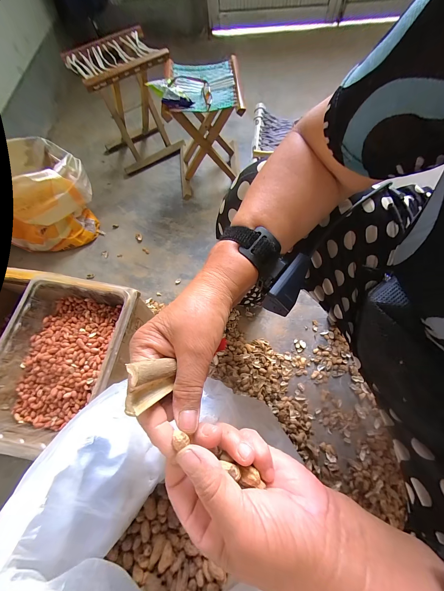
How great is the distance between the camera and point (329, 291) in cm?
33.6

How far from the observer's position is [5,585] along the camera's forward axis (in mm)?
142

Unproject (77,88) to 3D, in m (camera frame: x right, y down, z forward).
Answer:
(-0.785, -1.130, 1.229)

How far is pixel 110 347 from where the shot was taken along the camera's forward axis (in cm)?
43.3

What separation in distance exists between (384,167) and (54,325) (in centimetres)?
63.0

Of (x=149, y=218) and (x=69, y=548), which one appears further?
(x=149, y=218)

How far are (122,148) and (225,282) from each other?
1235mm

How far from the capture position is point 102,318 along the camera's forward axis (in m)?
0.515

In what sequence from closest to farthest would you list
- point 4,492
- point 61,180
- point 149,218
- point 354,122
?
1. point 354,122
2. point 4,492
3. point 61,180
4. point 149,218

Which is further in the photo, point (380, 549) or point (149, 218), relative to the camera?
point (149, 218)

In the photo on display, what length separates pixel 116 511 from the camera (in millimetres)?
235

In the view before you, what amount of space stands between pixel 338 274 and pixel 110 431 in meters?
0.355

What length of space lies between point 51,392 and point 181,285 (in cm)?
46.7

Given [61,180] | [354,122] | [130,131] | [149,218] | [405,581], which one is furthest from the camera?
[130,131]

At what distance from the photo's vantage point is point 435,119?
149 millimetres

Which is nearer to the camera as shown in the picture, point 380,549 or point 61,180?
point 380,549

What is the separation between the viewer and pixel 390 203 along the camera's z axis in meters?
0.311

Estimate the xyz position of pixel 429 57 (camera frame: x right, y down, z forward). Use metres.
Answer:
(0.125, -0.143, 0.136)

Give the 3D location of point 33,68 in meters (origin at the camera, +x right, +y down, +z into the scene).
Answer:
(-0.962, -1.161, 1.152)

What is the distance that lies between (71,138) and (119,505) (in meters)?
1.599

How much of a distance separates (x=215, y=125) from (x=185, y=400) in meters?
1.068

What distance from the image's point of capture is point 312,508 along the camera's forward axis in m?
0.146

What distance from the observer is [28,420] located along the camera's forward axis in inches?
17.98
